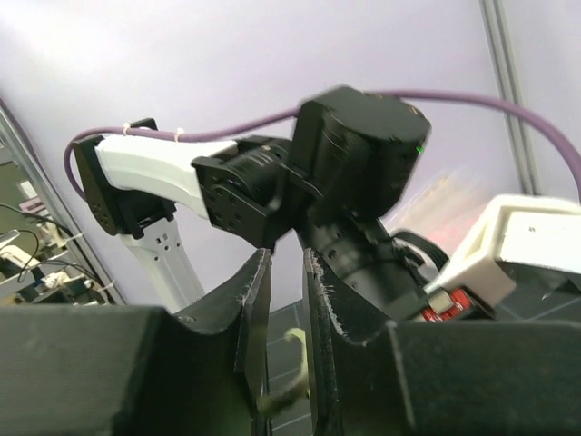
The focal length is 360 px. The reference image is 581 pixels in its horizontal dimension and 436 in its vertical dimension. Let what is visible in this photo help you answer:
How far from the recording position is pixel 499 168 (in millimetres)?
857

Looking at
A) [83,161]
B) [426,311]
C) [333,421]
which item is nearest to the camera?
[333,421]

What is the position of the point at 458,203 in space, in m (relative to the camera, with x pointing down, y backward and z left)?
(-0.035, -0.844, -0.398)

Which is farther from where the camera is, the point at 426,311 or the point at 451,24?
the point at 451,24

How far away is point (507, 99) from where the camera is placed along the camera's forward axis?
2.616ft

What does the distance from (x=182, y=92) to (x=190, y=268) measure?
0.424 m

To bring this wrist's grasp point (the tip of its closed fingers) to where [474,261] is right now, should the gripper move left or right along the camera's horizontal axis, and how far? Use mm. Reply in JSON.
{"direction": "right", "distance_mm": 80}

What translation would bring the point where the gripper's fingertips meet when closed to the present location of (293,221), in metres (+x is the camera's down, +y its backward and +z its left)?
(-0.015, -0.103, -0.004)

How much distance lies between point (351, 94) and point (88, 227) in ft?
2.638

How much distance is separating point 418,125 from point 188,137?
232 millimetres

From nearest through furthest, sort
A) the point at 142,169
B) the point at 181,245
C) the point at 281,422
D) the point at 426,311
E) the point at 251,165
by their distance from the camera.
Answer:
the point at 426,311 → the point at 251,165 → the point at 142,169 → the point at 181,245 → the point at 281,422

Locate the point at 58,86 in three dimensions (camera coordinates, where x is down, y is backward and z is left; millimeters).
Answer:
(-266, -716, 476)

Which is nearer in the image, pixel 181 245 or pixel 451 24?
pixel 181 245

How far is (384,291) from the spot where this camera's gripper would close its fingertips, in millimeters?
67

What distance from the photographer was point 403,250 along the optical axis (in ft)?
0.692

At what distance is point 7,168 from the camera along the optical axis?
0.769m

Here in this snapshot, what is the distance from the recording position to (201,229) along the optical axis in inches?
32.03

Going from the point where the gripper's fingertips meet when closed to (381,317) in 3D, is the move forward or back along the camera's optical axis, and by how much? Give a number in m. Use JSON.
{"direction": "back", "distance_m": 0.069}

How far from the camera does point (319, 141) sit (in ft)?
0.660

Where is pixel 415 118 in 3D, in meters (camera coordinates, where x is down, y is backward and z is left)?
(-0.052, -0.187, -0.065)

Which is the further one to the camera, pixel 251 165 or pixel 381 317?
pixel 251 165

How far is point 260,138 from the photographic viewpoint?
298 millimetres

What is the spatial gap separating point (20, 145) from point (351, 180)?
828 millimetres

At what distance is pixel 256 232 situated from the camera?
246mm

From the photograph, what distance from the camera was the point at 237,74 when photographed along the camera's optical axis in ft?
2.435

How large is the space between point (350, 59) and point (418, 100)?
18.1cm

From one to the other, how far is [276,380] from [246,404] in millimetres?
578
